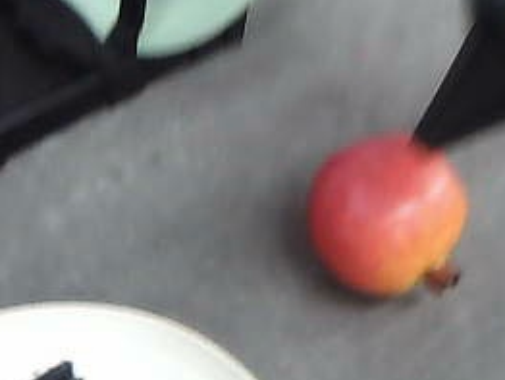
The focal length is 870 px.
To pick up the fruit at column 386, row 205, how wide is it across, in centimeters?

It's about 7.8 cm across.

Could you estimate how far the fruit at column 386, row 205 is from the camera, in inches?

It's 16.5 in away.

